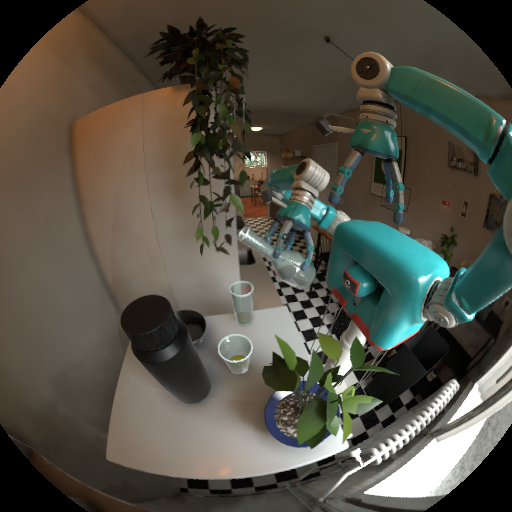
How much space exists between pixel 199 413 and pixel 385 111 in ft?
2.14

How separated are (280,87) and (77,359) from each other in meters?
2.57

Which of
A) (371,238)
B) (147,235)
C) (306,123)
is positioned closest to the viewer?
(371,238)

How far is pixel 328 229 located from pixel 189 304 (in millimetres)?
707

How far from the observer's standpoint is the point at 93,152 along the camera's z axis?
419 millimetres

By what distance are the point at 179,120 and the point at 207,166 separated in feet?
0.66

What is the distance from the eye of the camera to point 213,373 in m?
0.40

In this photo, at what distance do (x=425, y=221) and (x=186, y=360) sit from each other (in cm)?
199.3

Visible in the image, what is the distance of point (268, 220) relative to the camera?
209.27 inches

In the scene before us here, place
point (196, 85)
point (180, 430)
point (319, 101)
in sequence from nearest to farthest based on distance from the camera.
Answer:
point (180, 430), point (196, 85), point (319, 101)

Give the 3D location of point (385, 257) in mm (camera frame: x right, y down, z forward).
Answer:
(337, 4, 398)

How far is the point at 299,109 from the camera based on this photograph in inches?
83.09

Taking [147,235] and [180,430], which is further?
[147,235]

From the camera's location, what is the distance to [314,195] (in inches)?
15.72

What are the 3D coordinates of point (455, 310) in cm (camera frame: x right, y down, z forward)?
(39.4, 10.8, 19.7)

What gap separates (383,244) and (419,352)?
4.443 ft

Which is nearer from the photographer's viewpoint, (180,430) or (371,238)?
(180,430)

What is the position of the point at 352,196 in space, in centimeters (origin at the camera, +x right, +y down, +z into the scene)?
(135.8, -83.7, 225.9)

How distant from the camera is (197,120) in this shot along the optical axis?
1.106ft

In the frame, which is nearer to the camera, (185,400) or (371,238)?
(185,400)

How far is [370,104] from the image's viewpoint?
0.16 meters

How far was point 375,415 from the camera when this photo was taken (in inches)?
34.84

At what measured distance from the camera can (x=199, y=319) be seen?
543mm
